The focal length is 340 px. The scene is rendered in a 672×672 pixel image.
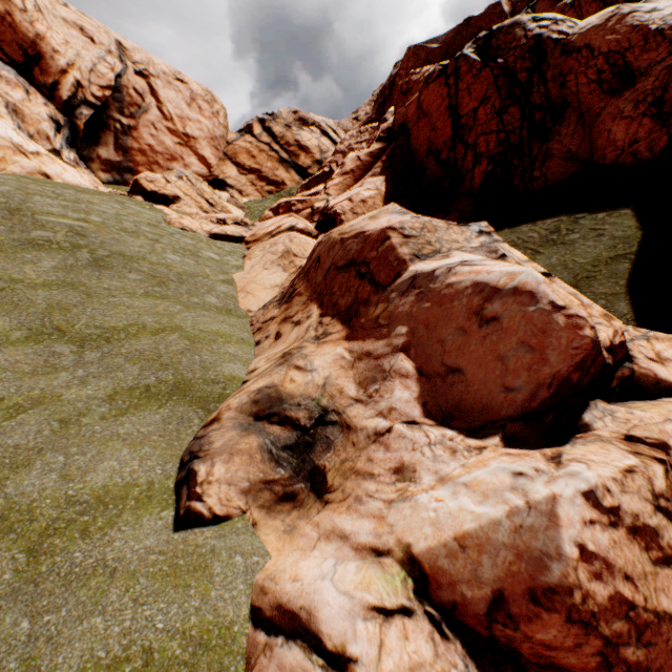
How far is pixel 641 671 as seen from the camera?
180 inches

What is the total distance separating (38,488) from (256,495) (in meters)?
4.25

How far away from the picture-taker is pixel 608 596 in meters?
4.60

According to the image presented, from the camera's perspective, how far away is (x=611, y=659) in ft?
15.1

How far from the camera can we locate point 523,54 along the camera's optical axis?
22641 mm

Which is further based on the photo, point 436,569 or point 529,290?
point 529,290

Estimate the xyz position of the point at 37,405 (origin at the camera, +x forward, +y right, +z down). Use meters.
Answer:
(8.27, -7.35, 1.72)

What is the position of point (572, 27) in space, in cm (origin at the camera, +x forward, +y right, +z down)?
(2253, 1588, -2067)

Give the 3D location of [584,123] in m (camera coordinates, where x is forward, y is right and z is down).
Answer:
(21.73, 16.06, -13.75)

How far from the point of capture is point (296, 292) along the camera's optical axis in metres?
13.5

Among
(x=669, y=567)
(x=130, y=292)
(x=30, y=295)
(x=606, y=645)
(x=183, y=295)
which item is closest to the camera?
(x=606, y=645)

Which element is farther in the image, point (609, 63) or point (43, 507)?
point (609, 63)

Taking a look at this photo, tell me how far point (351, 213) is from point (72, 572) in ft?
73.7

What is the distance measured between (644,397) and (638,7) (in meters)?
25.7

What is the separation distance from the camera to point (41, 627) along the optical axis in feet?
16.5

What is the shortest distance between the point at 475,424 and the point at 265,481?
4798 mm

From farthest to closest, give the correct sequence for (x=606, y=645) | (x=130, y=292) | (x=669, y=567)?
(x=130, y=292) > (x=669, y=567) > (x=606, y=645)

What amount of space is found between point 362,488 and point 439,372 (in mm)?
3171

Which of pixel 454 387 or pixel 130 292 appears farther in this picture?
pixel 130 292

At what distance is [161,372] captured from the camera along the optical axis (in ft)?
32.6

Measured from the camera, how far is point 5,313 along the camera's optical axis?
35.1 feet

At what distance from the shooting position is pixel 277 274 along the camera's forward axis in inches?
723

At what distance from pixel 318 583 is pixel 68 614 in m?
3.84
